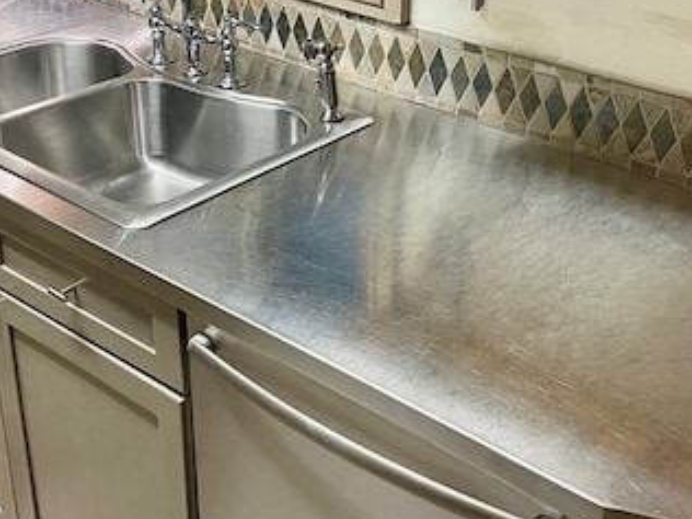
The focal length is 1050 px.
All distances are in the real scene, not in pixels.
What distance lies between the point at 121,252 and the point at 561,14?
0.76 metres

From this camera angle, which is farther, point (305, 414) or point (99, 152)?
point (99, 152)

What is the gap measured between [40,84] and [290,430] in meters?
1.14

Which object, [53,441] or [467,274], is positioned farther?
[53,441]

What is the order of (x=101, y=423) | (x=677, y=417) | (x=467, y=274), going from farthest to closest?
(x=101, y=423) → (x=467, y=274) → (x=677, y=417)

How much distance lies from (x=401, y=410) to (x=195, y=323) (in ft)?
1.16

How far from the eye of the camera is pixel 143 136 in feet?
6.56

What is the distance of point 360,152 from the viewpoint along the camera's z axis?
1.68 m

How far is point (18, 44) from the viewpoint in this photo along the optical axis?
6.87 feet

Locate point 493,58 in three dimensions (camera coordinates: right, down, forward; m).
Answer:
(0.24, -0.33, 1.68)

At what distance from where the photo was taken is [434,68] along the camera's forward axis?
1.77 meters

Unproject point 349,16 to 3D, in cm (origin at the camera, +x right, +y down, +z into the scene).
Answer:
(1, -44, 186)

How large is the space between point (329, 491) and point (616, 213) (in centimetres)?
57

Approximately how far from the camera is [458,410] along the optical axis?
111cm

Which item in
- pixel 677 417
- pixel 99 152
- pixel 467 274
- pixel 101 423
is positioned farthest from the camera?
pixel 99 152

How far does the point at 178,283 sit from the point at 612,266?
0.56 metres

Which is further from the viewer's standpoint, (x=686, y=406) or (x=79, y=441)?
(x=79, y=441)

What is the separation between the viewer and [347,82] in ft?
6.28

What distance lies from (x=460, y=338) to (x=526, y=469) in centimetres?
22

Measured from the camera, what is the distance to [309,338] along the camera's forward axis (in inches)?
48.0

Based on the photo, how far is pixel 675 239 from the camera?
1432mm

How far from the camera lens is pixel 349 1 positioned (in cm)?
183

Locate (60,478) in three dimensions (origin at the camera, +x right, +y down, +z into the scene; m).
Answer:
(-0.48, 0.36, 1.81)
